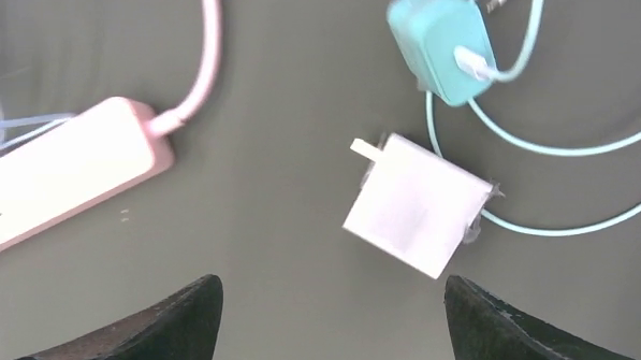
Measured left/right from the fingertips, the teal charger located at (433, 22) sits 4 centimetres right.
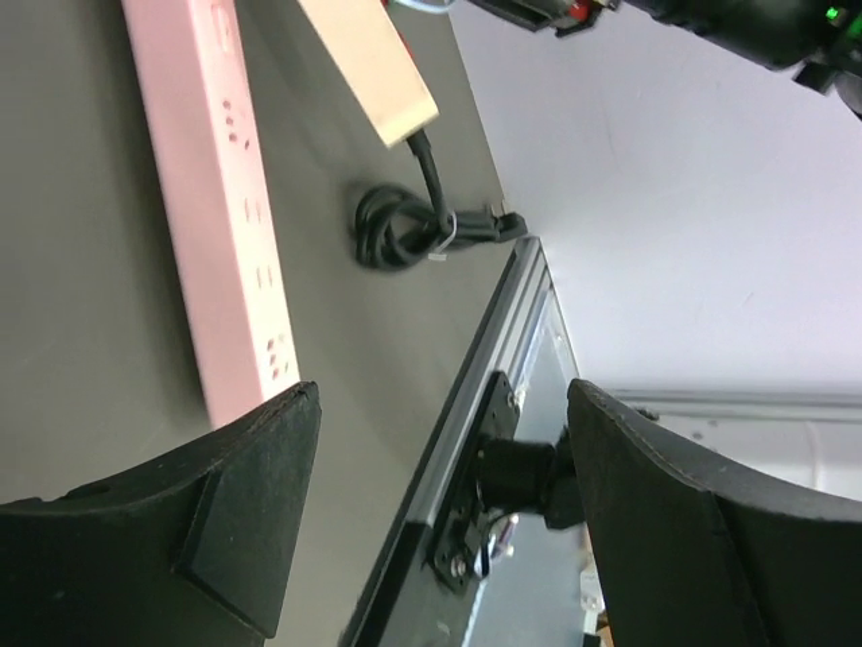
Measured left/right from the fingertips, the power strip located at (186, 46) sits 10 centimetres left.
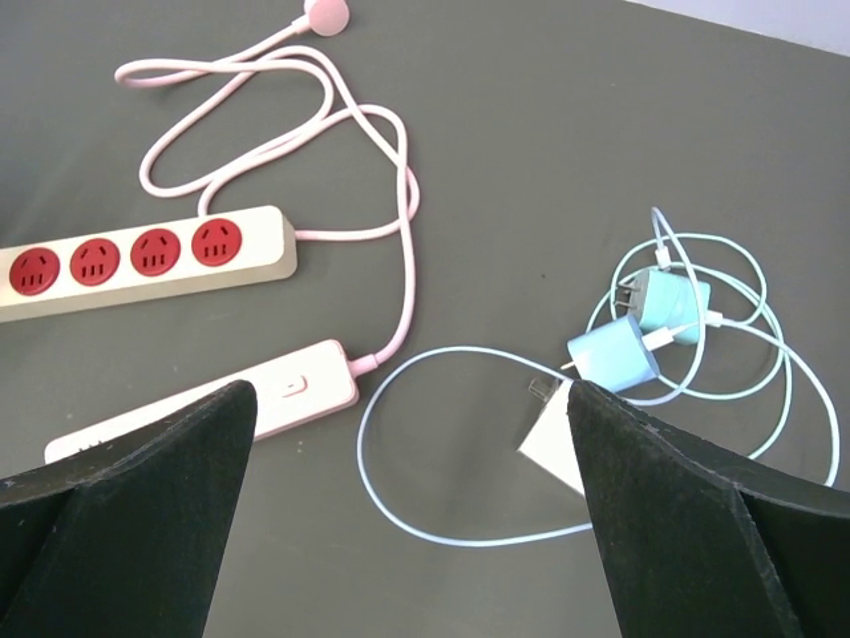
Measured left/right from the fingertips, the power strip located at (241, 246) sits 12 centimetres left.
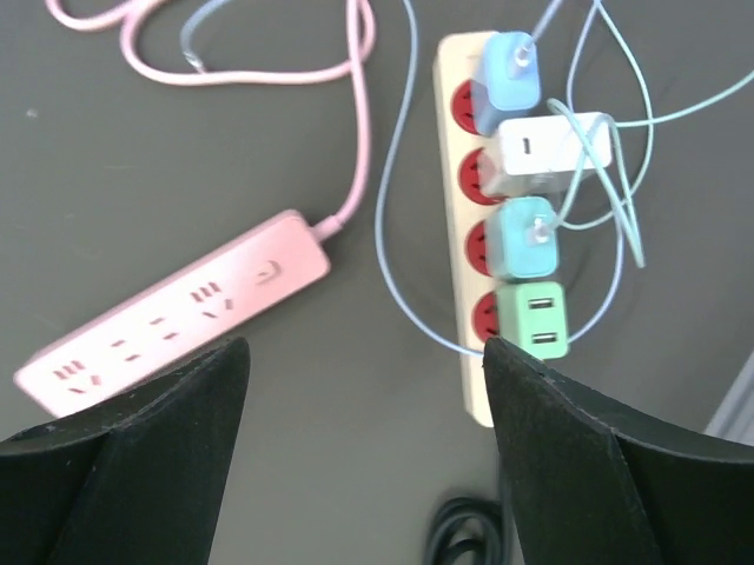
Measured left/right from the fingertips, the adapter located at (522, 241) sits 8 centimetres right.
